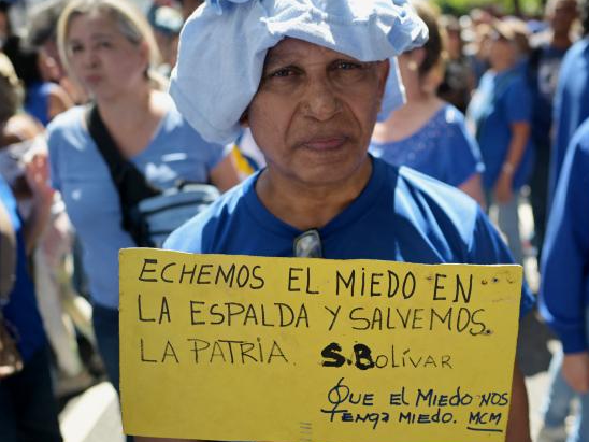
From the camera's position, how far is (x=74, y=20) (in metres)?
2.15

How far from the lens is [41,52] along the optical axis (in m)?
4.15

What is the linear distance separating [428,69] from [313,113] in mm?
1652

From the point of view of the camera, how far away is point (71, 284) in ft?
12.5

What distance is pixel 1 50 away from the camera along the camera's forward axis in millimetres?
4757

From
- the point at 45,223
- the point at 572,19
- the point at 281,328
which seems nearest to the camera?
the point at 281,328

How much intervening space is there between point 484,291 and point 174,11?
4.92 metres

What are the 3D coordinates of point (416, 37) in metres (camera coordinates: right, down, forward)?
(0.24, -0.36, 1.11)

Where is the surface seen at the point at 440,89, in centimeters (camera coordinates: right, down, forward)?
(149, -134, 588)

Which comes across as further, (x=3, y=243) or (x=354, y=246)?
(x=3, y=243)

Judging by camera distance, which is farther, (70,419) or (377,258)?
(70,419)

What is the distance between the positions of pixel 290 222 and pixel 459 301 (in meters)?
0.38

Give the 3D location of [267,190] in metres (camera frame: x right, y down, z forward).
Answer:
(-0.06, -0.07, 1.25)

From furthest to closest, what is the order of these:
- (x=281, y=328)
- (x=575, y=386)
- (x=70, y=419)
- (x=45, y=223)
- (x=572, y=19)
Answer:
(x=572, y=19) > (x=70, y=419) > (x=45, y=223) > (x=575, y=386) > (x=281, y=328)

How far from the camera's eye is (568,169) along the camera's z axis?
6.28 ft

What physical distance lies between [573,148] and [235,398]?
143 centimetres

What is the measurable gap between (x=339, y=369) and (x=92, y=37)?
5.33 ft

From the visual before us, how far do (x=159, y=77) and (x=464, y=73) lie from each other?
515 centimetres

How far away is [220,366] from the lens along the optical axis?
1.07 metres

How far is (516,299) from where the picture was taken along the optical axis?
1.00m

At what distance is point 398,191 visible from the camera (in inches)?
48.3

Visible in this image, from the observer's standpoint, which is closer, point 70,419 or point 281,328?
point 281,328

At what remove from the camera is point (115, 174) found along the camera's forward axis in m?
2.05
